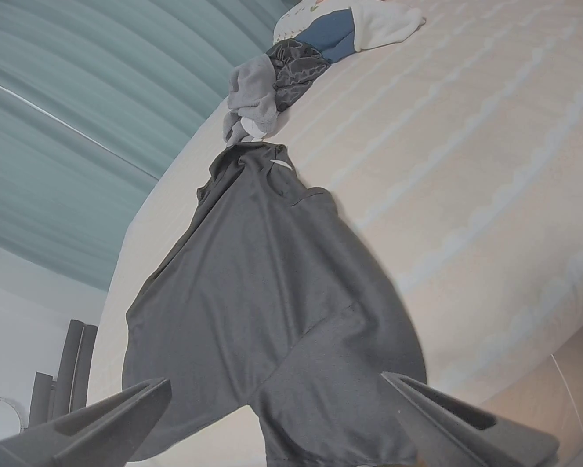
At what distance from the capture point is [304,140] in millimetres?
368

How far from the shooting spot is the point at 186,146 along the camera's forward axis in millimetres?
1198

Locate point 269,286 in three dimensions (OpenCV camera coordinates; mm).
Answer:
(-24, 59, 250)

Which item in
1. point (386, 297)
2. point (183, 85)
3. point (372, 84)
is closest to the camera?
point (386, 297)

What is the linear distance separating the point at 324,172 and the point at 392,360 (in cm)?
23.0

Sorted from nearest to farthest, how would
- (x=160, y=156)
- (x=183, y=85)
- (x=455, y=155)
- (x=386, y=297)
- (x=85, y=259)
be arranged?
(x=386, y=297) < (x=455, y=155) < (x=183, y=85) < (x=160, y=156) < (x=85, y=259)

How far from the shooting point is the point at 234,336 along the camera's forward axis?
0.244 meters

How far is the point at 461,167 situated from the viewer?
181 mm

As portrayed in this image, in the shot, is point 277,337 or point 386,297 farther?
point 277,337

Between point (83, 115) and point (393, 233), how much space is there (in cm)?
194.2

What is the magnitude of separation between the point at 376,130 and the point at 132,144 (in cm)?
174.3

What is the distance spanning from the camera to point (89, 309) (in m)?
1.816

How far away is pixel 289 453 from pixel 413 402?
0.156m

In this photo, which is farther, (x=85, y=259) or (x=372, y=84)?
(x=85, y=259)

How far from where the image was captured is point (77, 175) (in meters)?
1.307

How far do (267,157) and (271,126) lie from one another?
0.084m

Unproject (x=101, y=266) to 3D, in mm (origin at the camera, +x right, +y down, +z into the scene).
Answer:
(-2000, 295, 1899)

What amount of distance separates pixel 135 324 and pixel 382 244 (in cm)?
57.6

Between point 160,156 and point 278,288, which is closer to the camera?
point 278,288

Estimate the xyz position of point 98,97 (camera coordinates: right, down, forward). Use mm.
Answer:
(-1237, -961, 1089)

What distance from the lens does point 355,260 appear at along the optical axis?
195mm

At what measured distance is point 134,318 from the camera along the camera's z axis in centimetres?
48.1

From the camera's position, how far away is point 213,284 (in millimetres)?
325
